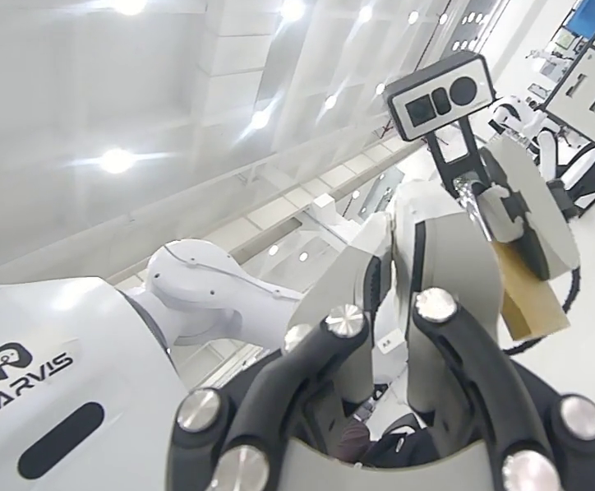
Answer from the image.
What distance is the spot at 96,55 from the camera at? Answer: 10.0 feet
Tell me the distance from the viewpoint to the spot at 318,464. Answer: 0.2 feet
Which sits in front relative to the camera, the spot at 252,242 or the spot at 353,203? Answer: The spot at 252,242
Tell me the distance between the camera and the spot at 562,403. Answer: 0.2 feet
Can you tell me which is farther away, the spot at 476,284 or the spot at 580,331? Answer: The spot at 580,331
